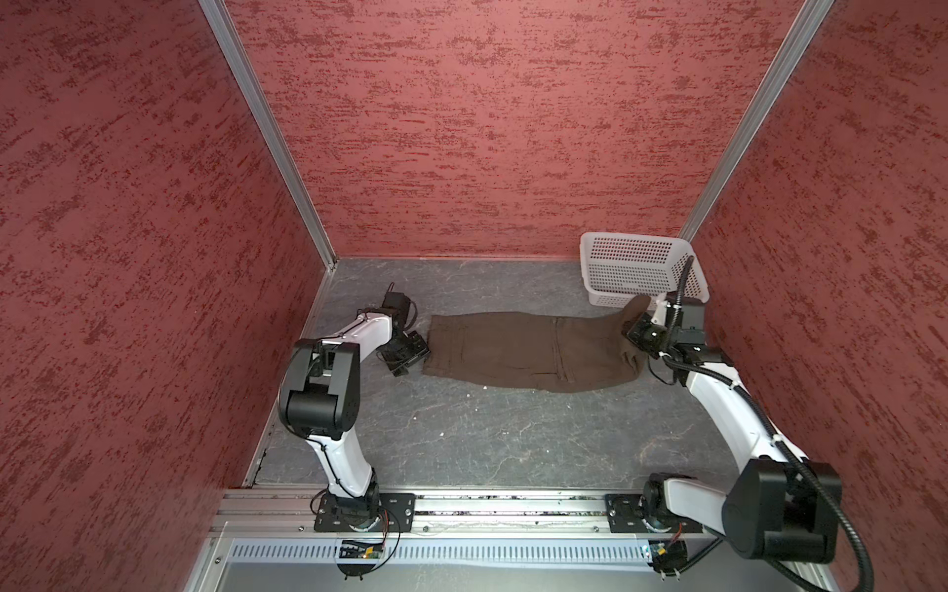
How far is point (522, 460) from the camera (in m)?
0.83
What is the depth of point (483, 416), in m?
0.89
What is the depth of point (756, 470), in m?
0.42
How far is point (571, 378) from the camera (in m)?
0.92
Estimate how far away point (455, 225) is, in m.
1.16
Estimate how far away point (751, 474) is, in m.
0.43
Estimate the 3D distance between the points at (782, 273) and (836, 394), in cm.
27.4
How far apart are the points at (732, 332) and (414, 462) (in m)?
0.89
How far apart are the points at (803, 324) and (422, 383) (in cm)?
88.1
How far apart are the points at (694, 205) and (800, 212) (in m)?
0.34
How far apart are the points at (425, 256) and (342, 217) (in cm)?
29.6
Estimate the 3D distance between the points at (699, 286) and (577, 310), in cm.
35.3
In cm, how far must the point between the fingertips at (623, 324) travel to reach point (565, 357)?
19.4
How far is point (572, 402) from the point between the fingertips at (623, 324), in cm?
24.0
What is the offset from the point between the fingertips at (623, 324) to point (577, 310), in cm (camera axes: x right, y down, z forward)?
-5.1, -2.3, 23.5
